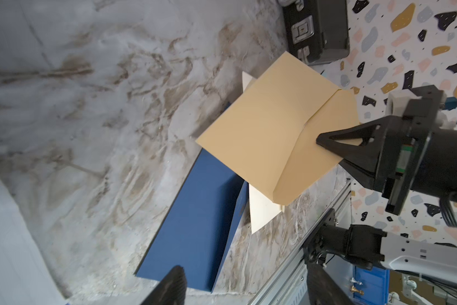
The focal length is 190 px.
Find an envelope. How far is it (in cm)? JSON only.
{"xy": [260, 137], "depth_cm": 22.7}
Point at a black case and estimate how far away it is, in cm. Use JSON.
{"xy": [323, 47], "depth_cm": 33.6}
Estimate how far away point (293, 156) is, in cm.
22.6
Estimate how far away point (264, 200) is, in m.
0.314
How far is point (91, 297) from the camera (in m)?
0.158
